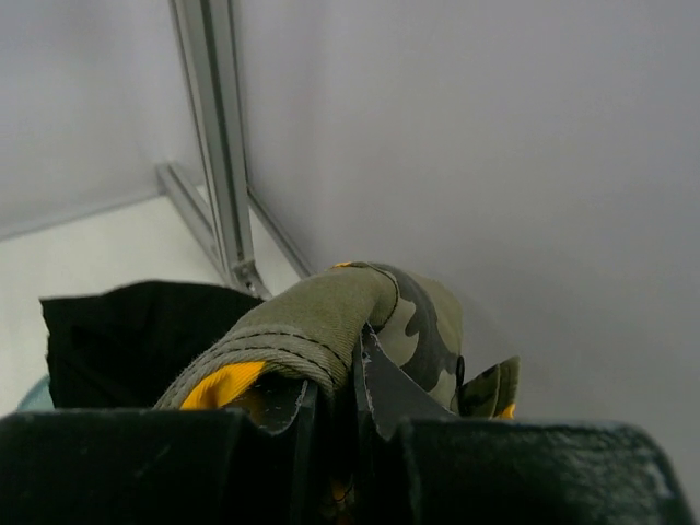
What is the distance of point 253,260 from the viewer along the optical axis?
1.950ft

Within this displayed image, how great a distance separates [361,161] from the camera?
498 mm

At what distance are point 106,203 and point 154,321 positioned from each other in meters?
0.437

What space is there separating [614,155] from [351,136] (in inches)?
11.56

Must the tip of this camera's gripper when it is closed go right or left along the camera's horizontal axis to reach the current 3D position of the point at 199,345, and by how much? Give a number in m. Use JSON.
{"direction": "left", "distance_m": 0.142}

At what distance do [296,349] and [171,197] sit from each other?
74.4 centimetres

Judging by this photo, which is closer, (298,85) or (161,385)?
(161,385)

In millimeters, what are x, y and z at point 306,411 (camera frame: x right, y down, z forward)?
(-7, 24, 72)

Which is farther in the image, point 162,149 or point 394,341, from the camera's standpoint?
point 162,149

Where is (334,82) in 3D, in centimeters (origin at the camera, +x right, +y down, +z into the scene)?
(-1.8, -20.8, 48.4)

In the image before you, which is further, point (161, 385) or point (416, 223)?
point (416, 223)

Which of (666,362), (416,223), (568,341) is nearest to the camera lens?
(666,362)

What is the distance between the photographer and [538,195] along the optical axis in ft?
1.053

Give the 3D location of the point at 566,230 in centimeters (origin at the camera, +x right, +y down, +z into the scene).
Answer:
(15.8, -2.6, 31.2)

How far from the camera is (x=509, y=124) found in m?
0.320

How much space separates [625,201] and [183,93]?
0.670m

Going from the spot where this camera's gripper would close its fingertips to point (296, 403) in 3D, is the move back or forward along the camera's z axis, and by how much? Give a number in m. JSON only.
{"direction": "back", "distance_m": 0.072}

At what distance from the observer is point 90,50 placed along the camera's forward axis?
0.588 m

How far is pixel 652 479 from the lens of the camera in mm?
32

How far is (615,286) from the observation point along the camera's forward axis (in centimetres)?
29.7

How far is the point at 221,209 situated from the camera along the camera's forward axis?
51.1 centimetres

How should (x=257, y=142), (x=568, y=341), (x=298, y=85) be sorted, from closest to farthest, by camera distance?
(x=568, y=341), (x=298, y=85), (x=257, y=142)

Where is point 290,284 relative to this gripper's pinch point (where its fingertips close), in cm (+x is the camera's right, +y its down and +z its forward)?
(-8.9, 0.9, 51.9)

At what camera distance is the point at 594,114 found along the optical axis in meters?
0.266

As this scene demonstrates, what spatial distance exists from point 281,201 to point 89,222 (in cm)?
32.2

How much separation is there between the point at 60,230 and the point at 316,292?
2.445 feet

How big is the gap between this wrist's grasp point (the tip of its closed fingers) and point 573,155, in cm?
22.9
